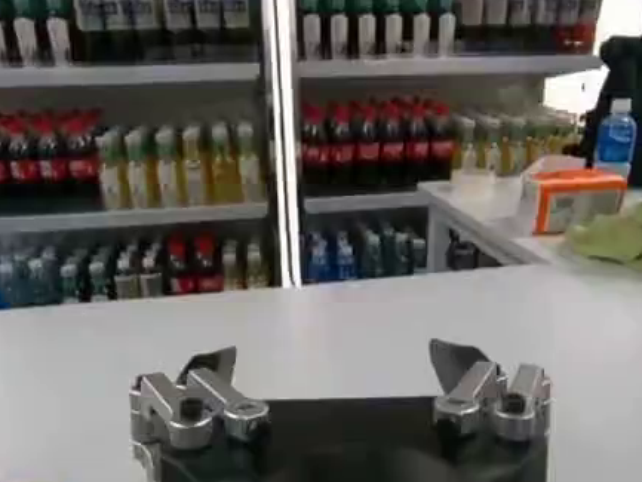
From where the picture was taken, pixel (322, 221) is about 1.57 meters away.
The camera is separated from pixel (54, 221) by 1.26 meters.
Behind pixel (409, 306), at a greater camera distance, sits pixel (543, 64), by 0.82 meters.
Pixel (138, 98) and pixel (117, 236) sit about 0.44 meters from each other.
The additional distance from the camera to pixel (138, 98), beyond pixel (217, 200), is 0.21 meters.
The range from the camera to pixel (117, 236) is 1.53 meters.
Measured in 3D, the distance from pixel (409, 306) to pixel (322, 221) is 1.02 meters.
